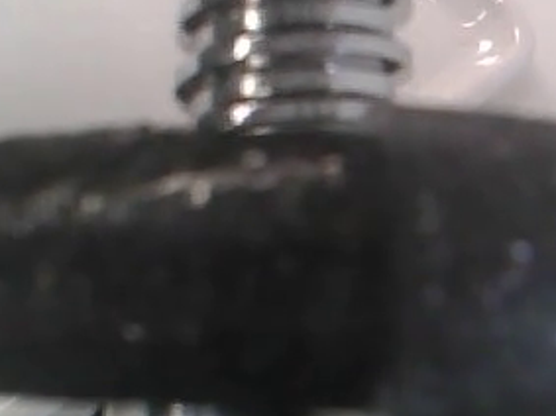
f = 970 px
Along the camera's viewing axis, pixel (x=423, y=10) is 324 mm out.
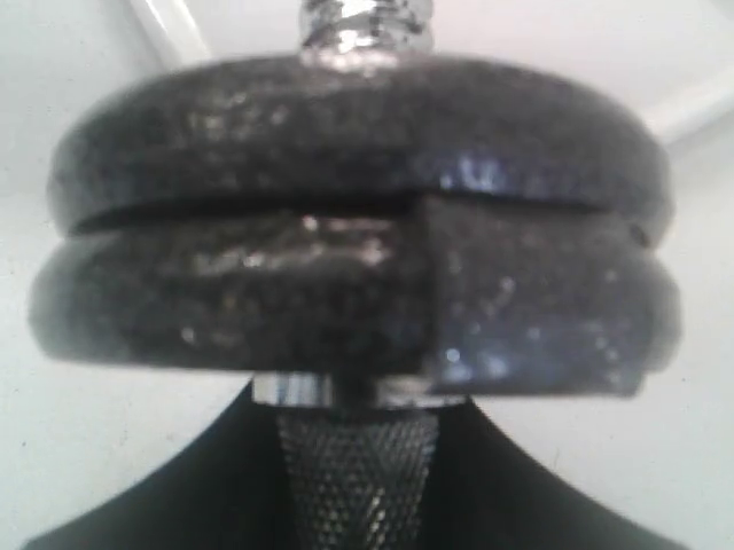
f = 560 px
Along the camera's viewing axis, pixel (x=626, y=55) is 250 mm out.
